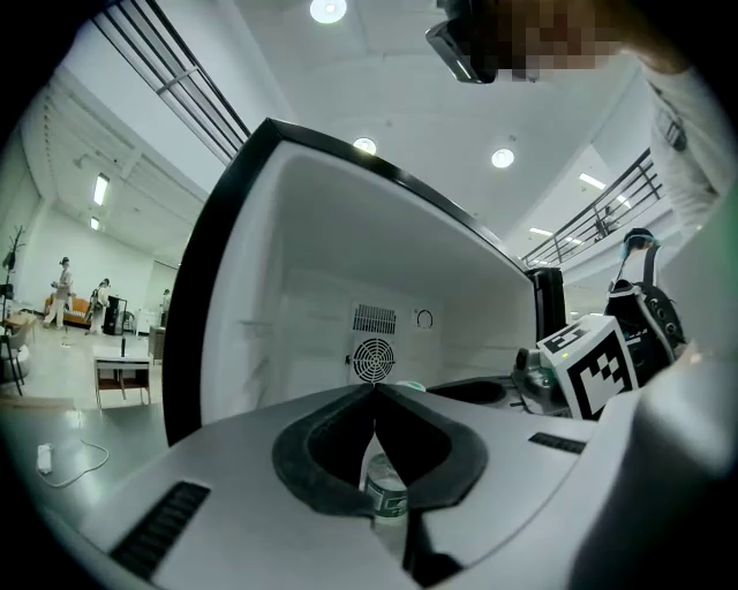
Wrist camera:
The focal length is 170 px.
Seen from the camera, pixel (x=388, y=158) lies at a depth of 351 centimeters.
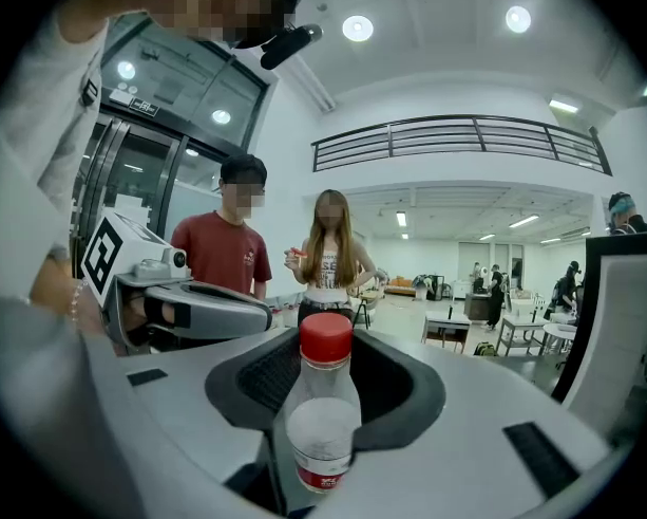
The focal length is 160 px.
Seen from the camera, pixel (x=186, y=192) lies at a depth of 148 centimeters.
